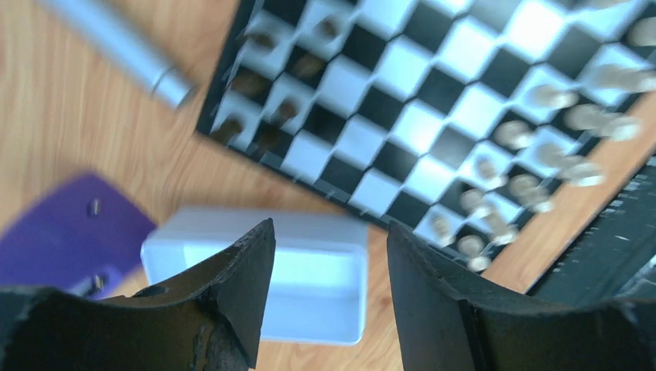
Relative to the camera, point (359, 244) sits at a depth of 26.5 cm.
From the lens, point (240, 341) is about 9.0 cm away.
Point (555, 253) lies at a distance from point (240, 341) of about 31.7 cm.
The depth of point (189, 168) is 31.0 cm.
